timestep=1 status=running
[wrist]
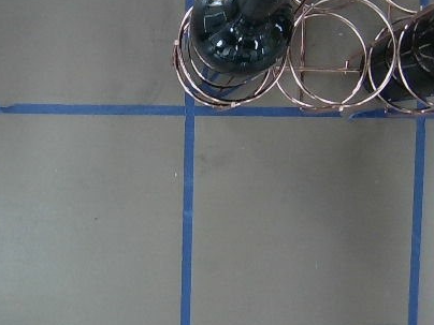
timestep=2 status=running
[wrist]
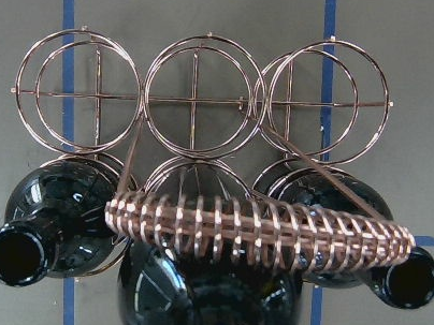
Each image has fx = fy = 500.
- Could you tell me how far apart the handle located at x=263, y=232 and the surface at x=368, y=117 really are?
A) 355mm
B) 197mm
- A
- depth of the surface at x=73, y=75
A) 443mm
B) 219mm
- A
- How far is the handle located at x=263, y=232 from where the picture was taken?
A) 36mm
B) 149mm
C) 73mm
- B
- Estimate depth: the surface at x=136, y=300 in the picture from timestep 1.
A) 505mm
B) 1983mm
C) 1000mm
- A
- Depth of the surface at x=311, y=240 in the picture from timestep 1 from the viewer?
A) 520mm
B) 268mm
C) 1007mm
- A
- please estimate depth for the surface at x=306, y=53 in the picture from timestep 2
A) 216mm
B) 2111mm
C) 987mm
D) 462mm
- D
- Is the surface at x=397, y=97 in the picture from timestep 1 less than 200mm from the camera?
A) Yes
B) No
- B
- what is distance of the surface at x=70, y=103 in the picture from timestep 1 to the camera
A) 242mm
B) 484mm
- B
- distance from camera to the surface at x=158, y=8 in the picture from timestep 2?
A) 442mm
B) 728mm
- A
